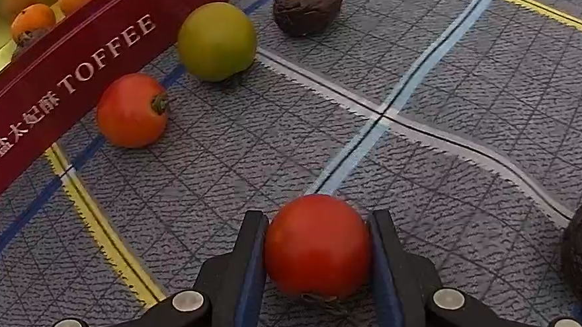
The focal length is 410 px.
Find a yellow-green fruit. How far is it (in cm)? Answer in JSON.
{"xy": [218, 39], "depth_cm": 16.7}
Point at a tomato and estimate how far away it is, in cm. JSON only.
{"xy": [317, 242], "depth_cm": 10.0}
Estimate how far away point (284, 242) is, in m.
0.102
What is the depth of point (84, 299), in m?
0.126
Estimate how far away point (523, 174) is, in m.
0.132
